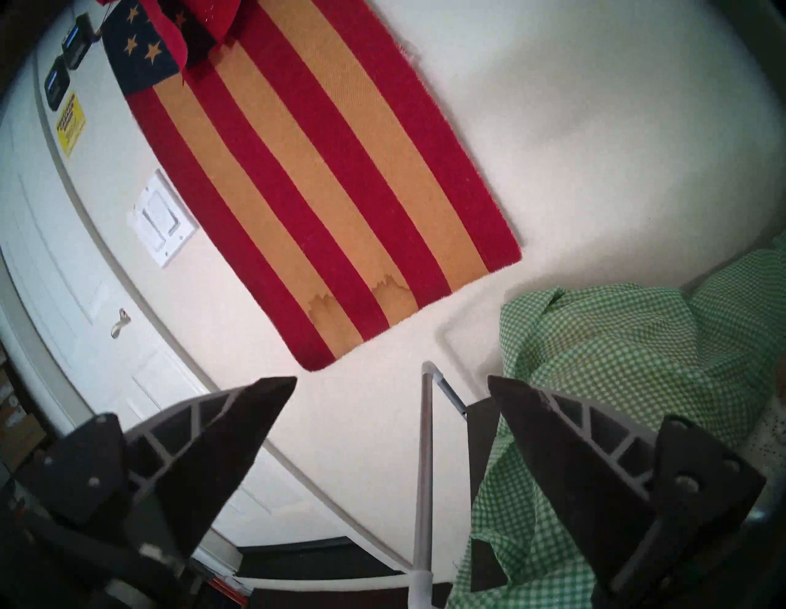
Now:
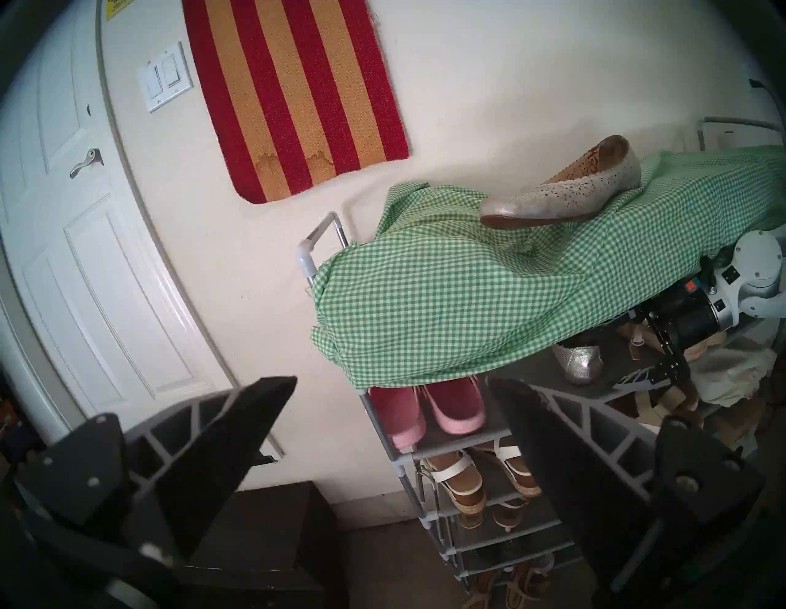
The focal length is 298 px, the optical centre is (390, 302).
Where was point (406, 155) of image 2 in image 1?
[516, 255]
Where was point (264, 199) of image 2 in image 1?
[331, 356]
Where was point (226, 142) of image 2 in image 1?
[263, 295]
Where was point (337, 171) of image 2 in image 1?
[418, 300]
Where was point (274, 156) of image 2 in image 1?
[329, 297]
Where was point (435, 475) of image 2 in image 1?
out of view
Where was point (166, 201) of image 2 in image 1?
[221, 362]
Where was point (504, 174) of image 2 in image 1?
[667, 238]
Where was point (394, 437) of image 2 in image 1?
out of view
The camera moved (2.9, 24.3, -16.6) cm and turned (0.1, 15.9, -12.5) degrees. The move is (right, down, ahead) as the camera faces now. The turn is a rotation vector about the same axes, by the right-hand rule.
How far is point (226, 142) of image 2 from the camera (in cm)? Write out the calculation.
Match in image 1: (263, 295)
Lens distortion: too large to triangulate
Depth ~ 51.9 cm
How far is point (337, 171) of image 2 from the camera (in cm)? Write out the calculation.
Match in image 1: (418, 300)
Lens distortion: small
Corrected for the turn = (418, 300) rotated by (-0.1, -15.9, 12.5) degrees = (335, 298)
Parallax in y = 298 - 171 = 127 px
Pixels from centre = 298 - 302 = -4 px
Depth = (focal length * move down - pixels from centre * move ahead) / parallax = (298 * 24.3 - (-4) * (-16.6)) / 127 = (7241.4 - 66.4) / 127 = 7175 / 127 = 56.5 cm
